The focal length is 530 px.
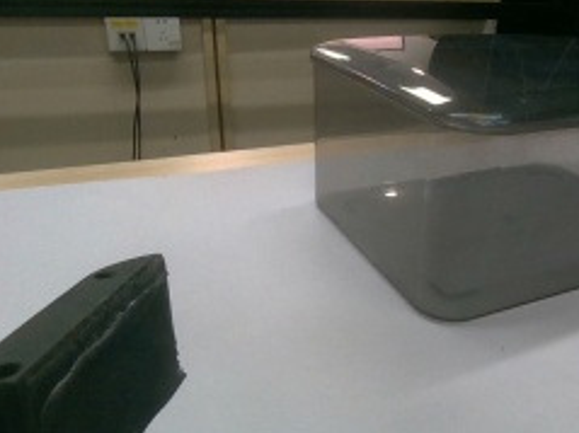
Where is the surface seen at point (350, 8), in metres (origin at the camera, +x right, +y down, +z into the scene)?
(0.139, -0.463, 1.181)

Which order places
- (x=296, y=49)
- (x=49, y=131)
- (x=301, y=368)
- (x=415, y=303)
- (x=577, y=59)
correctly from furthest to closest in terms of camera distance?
(x=296, y=49) > (x=49, y=131) > (x=577, y=59) > (x=415, y=303) > (x=301, y=368)

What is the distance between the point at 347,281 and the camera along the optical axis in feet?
0.898

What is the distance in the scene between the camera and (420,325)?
0.238m

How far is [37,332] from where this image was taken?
2.79 inches

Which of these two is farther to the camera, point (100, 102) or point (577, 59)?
point (100, 102)

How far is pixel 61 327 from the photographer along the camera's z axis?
71 millimetres

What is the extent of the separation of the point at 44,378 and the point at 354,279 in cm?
22.2

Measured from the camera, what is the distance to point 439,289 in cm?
23.3

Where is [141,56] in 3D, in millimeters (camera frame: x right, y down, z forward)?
(-362, -398, 1386)

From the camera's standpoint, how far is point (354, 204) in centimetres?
29.7

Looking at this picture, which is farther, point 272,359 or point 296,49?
point 296,49

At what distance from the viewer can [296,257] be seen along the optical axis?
297mm

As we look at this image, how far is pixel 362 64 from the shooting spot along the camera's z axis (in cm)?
27.4

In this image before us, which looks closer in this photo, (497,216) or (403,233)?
(497,216)

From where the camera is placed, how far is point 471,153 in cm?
20.4

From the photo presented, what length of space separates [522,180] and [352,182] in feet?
0.339

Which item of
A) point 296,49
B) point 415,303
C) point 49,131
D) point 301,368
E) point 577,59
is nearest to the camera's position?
point 301,368

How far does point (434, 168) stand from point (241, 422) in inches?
4.96

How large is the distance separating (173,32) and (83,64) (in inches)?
8.91

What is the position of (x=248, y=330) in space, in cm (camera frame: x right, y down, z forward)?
(-1.8, 5.2, 23.9)

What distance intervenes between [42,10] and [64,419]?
1.299 meters

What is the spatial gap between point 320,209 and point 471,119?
16.1cm
